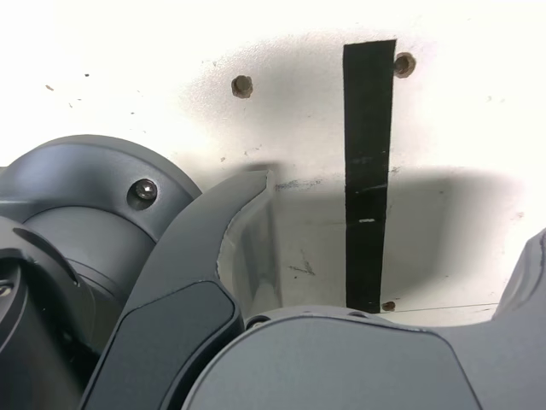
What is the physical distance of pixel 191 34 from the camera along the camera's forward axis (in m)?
0.12

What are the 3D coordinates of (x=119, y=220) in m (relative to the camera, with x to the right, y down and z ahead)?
(-0.062, 0.006, 0.136)

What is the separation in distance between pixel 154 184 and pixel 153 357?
3.59 inches

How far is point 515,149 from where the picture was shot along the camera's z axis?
0.15 meters

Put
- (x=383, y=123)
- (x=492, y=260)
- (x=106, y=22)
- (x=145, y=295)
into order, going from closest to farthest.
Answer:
(x=145, y=295)
(x=106, y=22)
(x=383, y=123)
(x=492, y=260)

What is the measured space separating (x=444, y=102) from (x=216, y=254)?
0.12m

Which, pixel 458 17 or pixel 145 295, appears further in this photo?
pixel 458 17

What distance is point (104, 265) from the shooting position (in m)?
0.12

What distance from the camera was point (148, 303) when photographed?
75mm

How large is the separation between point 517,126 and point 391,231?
0.235 feet

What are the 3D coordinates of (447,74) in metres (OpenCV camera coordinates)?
(0.071, -0.053, 0.133)

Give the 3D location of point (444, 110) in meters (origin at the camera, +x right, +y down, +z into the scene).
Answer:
(0.074, -0.040, 0.140)

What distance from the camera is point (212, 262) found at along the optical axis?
0.275 ft

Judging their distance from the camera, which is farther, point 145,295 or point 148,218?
point 148,218

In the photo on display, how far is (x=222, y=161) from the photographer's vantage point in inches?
5.93

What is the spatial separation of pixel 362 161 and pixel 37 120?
5.59 inches

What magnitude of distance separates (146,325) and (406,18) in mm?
133

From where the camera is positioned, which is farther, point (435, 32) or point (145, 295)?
point (435, 32)

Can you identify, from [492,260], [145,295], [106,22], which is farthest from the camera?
[492,260]

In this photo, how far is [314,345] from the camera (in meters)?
0.06

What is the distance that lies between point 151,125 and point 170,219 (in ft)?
0.13

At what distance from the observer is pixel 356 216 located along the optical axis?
16.7cm

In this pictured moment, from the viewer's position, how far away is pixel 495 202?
16.4cm
